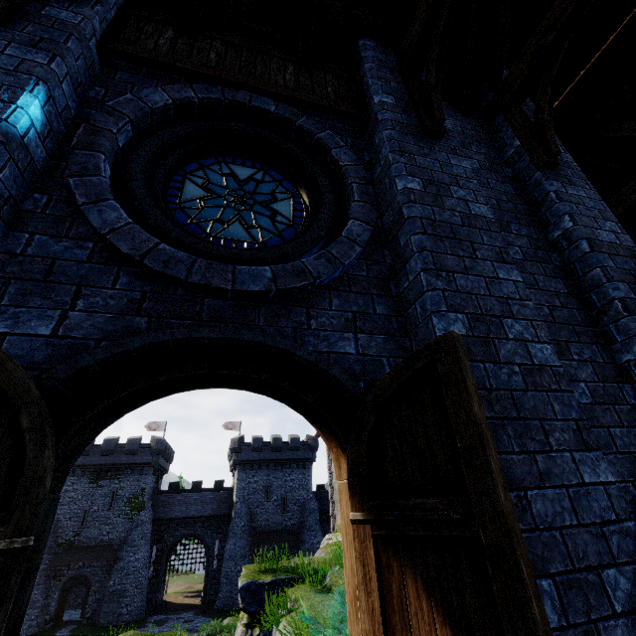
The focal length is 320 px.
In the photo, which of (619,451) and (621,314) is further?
(621,314)

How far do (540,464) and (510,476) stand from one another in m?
0.24

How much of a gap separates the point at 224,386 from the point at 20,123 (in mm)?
2223

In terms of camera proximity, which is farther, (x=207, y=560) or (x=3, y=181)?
(x=207, y=560)

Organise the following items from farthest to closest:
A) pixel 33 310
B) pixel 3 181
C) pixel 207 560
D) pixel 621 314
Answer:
pixel 207 560, pixel 621 314, pixel 3 181, pixel 33 310

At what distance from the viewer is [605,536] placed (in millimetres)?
1731

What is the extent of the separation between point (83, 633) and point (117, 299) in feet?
144

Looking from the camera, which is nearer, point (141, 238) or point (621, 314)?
point (141, 238)

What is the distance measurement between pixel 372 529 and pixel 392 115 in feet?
12.6

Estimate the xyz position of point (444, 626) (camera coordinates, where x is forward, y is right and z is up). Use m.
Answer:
(1.35, 0.54, -1.31)

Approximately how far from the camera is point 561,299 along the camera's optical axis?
3.16m

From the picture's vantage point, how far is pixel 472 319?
228cm

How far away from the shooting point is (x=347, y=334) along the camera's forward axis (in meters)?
2.40

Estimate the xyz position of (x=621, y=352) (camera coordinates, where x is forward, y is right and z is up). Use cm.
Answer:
(289, 276, -31)

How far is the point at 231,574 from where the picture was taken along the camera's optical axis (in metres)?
34.7

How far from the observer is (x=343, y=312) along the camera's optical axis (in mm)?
2490

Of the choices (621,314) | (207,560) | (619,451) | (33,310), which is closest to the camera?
(33,310)

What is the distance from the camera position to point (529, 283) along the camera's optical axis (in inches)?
124

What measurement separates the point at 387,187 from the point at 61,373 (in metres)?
2.97

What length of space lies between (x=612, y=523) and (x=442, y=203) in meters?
2.53

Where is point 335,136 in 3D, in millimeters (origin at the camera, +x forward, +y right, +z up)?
(3488, 191, 1989)

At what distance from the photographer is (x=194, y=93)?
3.19 m

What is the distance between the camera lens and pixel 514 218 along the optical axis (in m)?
3.69
